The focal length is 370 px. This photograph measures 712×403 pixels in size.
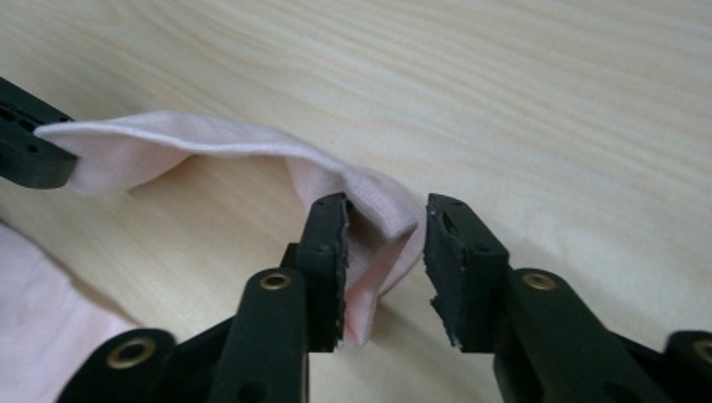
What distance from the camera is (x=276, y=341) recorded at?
55 mm

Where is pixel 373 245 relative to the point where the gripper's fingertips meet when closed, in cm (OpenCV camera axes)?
(-0.3, 0.7, 0.1)

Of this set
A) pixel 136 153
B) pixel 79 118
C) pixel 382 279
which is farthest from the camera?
pixel 79 118

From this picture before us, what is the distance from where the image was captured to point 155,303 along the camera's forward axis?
0.531 feet

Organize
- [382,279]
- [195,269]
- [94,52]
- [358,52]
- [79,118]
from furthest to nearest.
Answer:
[94,52] → [79,118] → [358,52] → [195,269] → [382,279]

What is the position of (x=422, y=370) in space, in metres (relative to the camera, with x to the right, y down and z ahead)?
(0.024, 0.062, 0.133)

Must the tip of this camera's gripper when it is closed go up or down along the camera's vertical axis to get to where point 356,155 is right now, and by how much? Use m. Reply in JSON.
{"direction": "up", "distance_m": 0.028}

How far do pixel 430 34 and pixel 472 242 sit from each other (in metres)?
0.15

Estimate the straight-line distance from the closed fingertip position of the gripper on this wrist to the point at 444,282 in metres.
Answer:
0.03

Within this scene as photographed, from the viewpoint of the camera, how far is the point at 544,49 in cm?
17.3

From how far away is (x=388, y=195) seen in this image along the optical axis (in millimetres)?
116

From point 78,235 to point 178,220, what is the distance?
0.06m

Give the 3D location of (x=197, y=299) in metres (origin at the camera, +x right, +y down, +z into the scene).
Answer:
(-0.069, 0.043, 0.159)

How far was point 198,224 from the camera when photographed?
172 millimetres

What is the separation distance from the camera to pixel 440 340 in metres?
0.14

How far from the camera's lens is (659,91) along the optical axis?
0.510 ft

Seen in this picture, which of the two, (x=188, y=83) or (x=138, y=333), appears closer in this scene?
(x=138, y=333)

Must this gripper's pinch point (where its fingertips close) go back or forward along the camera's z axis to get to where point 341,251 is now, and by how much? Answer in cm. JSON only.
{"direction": "back", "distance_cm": 2.8}

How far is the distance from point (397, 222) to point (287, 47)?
142 mm

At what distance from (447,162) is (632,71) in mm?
92

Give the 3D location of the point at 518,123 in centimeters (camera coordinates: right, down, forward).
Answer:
(7.2, -3.5, 16.2)

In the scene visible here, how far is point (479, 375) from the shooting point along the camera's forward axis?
12.9 centimetres

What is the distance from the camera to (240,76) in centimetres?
20.2

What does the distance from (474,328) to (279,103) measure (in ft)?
0.50

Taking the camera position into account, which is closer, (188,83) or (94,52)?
(188,83)

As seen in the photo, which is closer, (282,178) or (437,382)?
(437,382)

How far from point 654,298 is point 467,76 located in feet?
0.39
